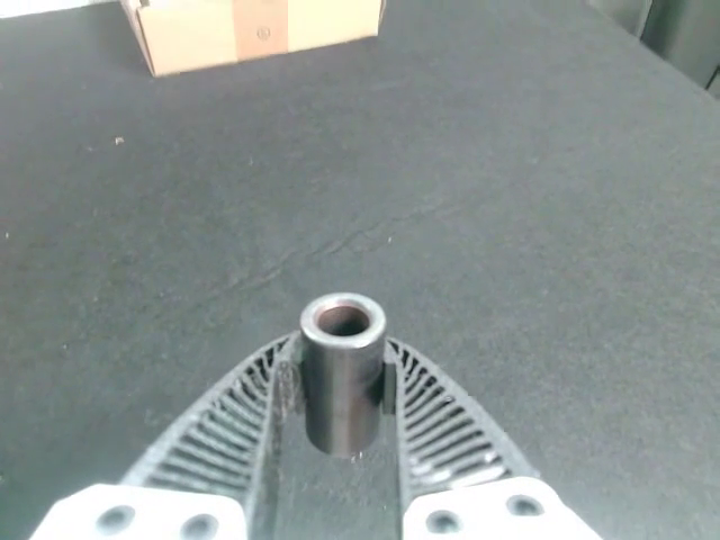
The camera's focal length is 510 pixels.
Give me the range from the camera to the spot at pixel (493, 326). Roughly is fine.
approx. 29cm
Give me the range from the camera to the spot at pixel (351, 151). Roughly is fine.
approx. 35cm
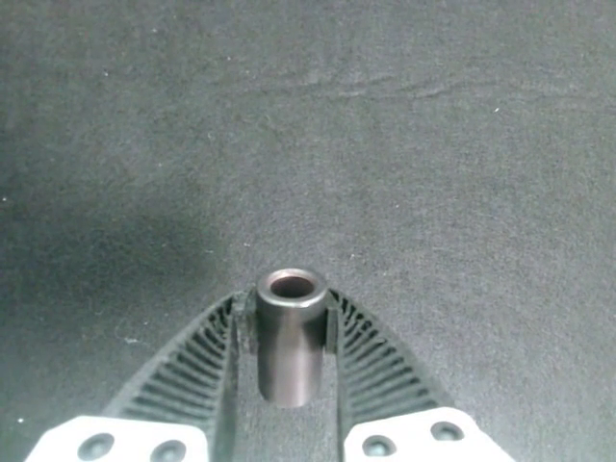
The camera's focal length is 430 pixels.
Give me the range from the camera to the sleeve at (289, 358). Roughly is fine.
approx. 12cm
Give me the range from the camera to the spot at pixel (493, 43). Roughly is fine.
approx. 23cm
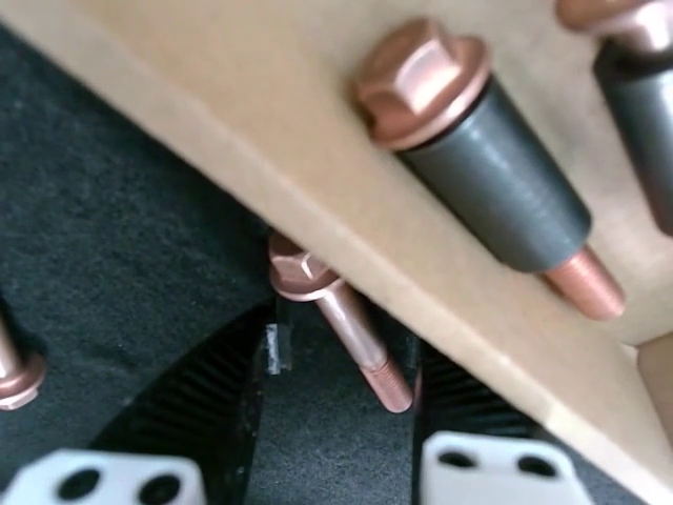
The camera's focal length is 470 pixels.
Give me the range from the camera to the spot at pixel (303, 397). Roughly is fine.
approx. 15cm
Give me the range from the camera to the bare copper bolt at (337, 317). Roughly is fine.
approx. 11cm
